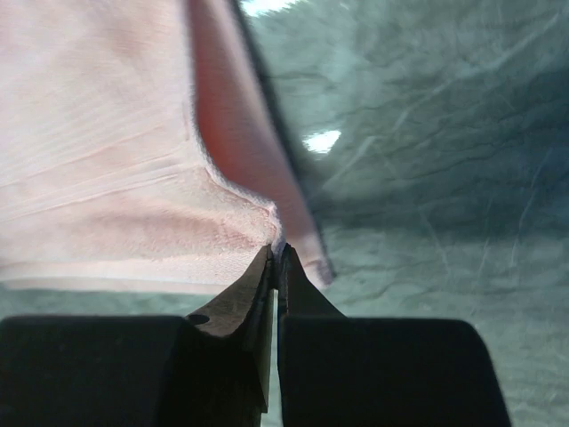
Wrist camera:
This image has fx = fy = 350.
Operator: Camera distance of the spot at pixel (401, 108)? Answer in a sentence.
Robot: From where the picture was taken, the spot at pixel (401, 108) is about 4.7 inches away.
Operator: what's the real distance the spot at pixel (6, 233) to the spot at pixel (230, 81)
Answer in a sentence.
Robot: The real-world distance between the spot at pixel (6, 233) and the spot at pixel (230, 81) is approximately 10.0 inches.
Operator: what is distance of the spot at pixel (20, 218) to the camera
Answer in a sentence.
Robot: Along the camera's viewing axis, the spot at pixel (20, 218) is 10.0 inches out.
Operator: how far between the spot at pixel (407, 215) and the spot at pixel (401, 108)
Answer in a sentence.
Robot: The real-world distance between the spot at pixel (407, 215) and the spot at pixel (401, 108) is approximately 1.7 inches.
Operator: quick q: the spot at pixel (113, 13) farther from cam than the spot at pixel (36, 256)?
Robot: No.
